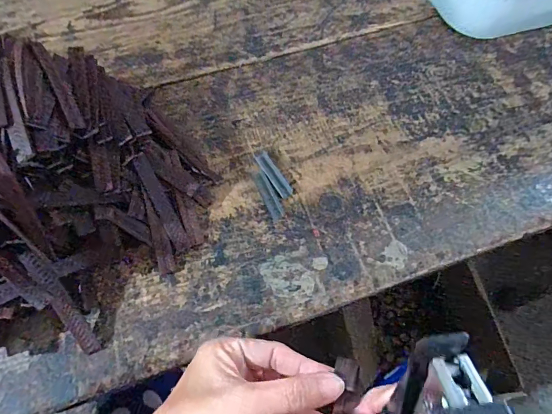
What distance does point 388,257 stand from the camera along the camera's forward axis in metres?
0.35

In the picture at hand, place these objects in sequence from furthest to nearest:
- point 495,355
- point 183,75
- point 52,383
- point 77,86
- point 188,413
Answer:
1. point 495,355
2. point 183,75
3. point 77,86
4. point 52,383
5. point 188,413

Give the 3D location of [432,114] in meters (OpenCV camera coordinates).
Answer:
(0.164, -0.097, 0.416)

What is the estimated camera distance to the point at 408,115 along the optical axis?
413 mm

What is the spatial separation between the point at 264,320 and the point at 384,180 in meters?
0.17

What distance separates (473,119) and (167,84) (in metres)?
0.33

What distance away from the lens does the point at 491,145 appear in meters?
0.40

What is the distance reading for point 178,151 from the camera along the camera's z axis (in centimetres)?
37.4

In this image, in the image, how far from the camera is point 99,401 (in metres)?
0.29

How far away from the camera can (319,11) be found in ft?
1.58

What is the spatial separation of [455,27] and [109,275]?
1.549ft

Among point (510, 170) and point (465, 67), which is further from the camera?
point (465, 67)

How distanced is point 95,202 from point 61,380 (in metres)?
0.14

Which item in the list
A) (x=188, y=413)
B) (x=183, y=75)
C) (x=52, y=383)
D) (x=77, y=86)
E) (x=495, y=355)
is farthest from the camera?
(x=495, y=355)

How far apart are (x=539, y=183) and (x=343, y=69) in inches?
9.05

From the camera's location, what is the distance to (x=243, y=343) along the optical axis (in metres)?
0.26

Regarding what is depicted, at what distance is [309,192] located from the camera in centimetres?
37.0

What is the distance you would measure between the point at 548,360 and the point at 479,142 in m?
0.95

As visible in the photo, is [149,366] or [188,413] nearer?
[188,413]

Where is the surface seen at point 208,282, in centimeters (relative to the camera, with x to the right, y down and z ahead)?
(-5.7, 6.4, 33.4)

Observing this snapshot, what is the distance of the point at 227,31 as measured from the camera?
46.3 cm

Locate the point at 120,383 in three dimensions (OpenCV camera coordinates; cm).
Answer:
(-11.9, 13.5, 29.9)

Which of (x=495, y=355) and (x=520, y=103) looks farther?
(x=495, y=355)
